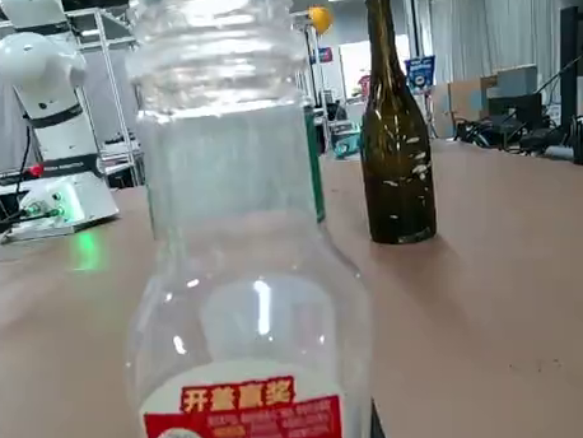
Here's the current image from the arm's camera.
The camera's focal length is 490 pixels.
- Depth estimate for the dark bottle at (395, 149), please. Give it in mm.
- about 581 mm
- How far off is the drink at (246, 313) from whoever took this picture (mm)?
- about 100 mm
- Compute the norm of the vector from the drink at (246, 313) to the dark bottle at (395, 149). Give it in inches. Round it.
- about 20 in
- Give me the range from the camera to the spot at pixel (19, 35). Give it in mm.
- about 987 mm
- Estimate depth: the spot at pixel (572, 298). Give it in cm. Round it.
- about 39 cm
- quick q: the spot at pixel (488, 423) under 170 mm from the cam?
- no
